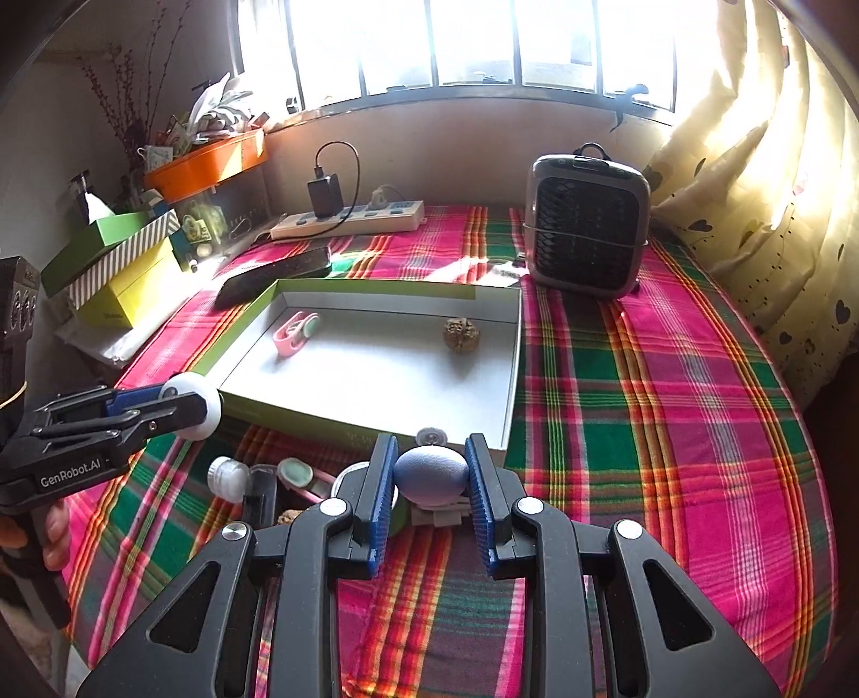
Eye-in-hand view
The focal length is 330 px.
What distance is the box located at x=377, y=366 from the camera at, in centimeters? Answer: ~25.2 cm
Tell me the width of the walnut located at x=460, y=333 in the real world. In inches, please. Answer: ~1.0 in
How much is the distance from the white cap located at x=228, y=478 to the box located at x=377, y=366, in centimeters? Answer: ~13.7 cm
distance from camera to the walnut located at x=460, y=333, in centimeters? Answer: ~23.7 cm
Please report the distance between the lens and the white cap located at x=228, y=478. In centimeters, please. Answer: ~16.4 cm
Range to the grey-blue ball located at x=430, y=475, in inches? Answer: ~4.0 in
